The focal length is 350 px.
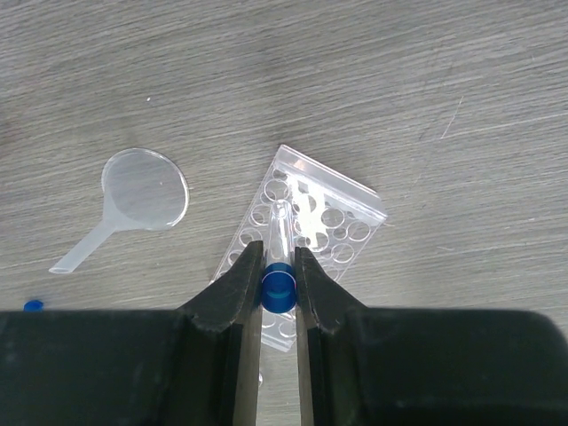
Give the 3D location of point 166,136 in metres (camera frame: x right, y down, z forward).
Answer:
(-0.079, -0.051, 0.231)

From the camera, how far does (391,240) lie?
10.05 inches

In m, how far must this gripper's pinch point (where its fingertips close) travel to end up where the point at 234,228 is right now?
0.116

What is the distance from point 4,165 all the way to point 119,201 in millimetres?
84

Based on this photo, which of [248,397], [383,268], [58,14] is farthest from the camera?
[383,268]

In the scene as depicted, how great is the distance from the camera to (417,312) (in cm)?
3.5

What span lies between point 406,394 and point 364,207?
0.196 m

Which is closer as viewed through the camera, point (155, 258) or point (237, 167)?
point (237, 167)

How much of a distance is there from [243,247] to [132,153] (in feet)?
0.337

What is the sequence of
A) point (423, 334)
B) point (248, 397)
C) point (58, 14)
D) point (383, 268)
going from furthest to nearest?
point (383, 268) → point (58, 14) → point (248, 397) → point (423, 334)

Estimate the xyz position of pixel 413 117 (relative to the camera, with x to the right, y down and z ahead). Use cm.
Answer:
(8.0, -6.0, 21.7)

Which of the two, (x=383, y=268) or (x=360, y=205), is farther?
(x=383, y=268)

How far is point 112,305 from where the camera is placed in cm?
30.1

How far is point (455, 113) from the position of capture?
214 millimetres

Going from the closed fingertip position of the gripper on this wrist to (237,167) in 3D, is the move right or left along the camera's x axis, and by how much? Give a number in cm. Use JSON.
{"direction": "left", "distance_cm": 3.0}

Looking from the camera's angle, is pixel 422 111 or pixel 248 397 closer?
pixel 248 397

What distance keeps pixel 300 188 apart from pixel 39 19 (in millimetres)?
187

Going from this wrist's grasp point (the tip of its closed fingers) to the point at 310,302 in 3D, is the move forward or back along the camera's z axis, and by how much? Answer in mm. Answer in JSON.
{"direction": "back", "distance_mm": 65}

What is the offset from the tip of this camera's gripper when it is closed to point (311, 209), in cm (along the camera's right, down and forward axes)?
(2.0, -2.0, 8.8)

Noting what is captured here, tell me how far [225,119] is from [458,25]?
14.6 centimetres

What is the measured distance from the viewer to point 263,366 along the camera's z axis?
32.2 centimetres

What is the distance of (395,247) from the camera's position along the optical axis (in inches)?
10.15

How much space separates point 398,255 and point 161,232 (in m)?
0.181

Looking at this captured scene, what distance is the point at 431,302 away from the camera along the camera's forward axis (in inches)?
10.95

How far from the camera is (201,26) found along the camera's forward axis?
0.202 m

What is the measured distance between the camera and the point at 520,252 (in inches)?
9.99

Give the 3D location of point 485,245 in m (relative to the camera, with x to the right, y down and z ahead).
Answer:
(0.146, 0.024, 0.253)
